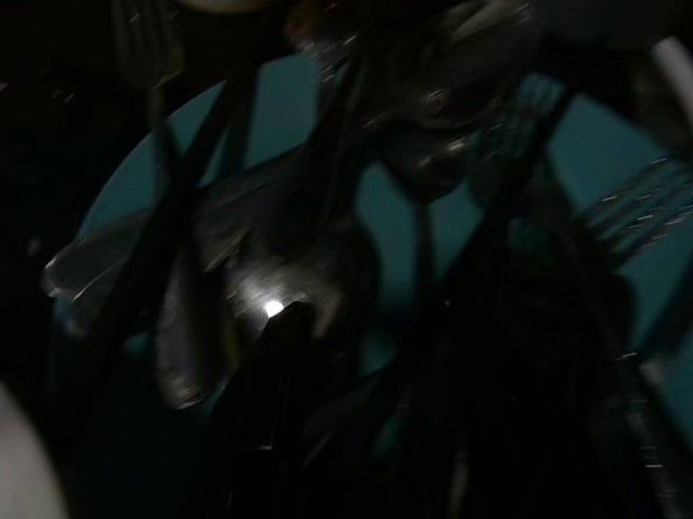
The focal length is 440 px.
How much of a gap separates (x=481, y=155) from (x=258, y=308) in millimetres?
98

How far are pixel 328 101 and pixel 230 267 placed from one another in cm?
7.4

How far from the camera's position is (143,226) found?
0.131 m

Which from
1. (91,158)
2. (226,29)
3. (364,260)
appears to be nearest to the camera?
(364,260)

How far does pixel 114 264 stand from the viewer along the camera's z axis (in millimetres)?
126

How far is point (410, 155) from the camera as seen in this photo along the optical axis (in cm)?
15.9

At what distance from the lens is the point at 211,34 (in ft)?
0.675

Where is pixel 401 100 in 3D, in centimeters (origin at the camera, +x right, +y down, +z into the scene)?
(2.0, -5.8, 16.3)

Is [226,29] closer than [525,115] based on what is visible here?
No

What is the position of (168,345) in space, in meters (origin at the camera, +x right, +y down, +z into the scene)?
(-0.048, 0.024, 0.119)

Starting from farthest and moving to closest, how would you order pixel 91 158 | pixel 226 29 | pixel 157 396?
pixel 226 29, pixel 91 158, pixel 157 396

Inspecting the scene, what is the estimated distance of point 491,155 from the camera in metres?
0.163

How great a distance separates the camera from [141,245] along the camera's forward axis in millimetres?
126

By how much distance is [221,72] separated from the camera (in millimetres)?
191

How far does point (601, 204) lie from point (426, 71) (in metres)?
0.082

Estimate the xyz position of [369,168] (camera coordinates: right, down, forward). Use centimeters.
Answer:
(0.8, -3.2, 15.9)

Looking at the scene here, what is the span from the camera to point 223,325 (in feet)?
0.414

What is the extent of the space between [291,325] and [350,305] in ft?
0.112

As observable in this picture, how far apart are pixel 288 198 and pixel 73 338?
0.072 m

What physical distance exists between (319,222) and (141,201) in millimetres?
57

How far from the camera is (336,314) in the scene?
0.130m

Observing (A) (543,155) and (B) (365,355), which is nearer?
(B) (365,355)

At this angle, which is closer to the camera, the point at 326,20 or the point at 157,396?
the point at 157,396
